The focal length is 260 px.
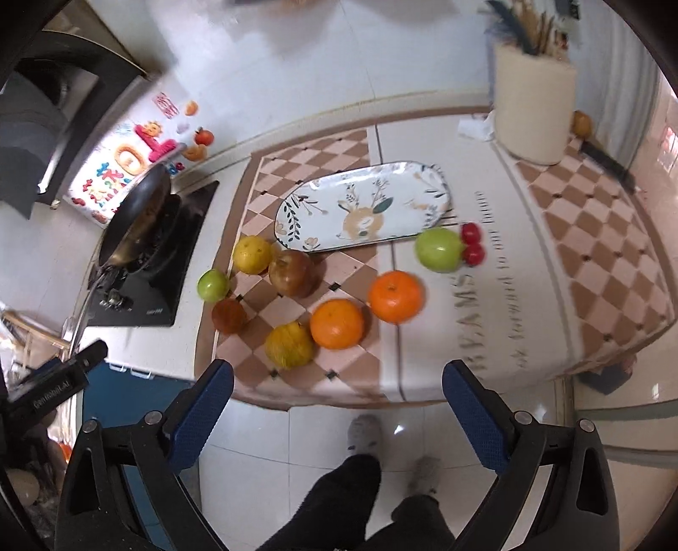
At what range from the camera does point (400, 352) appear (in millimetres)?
288

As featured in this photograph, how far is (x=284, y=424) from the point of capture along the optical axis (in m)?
1.06

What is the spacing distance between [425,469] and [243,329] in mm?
863

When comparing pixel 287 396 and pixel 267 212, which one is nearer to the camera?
pixel 287 396

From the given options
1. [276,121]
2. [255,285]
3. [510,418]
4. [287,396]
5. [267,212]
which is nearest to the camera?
[510,418]

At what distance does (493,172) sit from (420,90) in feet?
0.89

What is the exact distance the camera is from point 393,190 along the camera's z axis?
38.4 cm

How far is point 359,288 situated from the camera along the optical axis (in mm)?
340

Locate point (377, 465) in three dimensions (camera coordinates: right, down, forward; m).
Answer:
(0.144, 0.628, 0.765)

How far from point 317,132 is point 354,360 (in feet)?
1.71

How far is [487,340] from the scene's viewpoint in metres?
0.26

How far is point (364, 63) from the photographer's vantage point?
38.9 centimetres

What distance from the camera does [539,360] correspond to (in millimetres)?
224

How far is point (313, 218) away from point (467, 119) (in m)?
0.41

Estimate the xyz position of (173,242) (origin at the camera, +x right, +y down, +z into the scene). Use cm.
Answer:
(-39.0, -10.8, 53.1)

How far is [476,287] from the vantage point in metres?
0.29

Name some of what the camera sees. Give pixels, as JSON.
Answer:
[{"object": "vase", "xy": [535, 108]}]

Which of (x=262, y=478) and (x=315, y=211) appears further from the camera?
(x=262, y=478)
